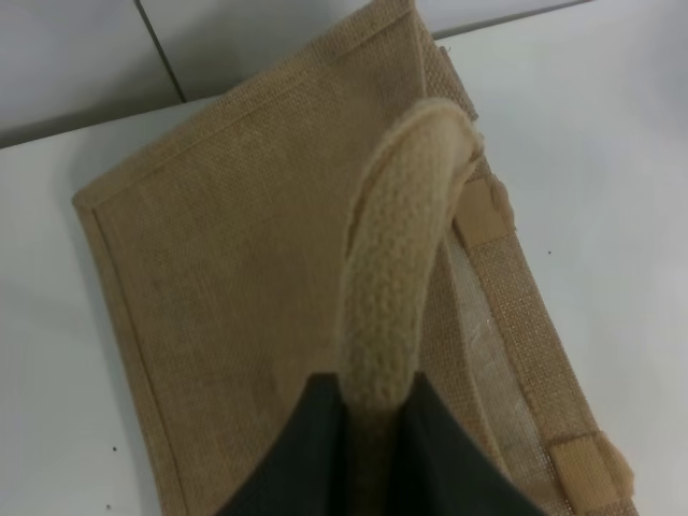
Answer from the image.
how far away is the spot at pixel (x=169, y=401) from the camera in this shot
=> Close to 0.41 meters.
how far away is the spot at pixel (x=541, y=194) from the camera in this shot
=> Close to 0.43 meters.
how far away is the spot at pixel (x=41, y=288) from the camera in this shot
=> Close to 0.45 meters.
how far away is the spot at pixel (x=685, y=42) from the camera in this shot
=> Close to 0.46 meters.
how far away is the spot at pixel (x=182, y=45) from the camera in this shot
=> Close to 0.42 meters.
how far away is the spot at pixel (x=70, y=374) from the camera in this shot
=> Close to 0.44 meters.
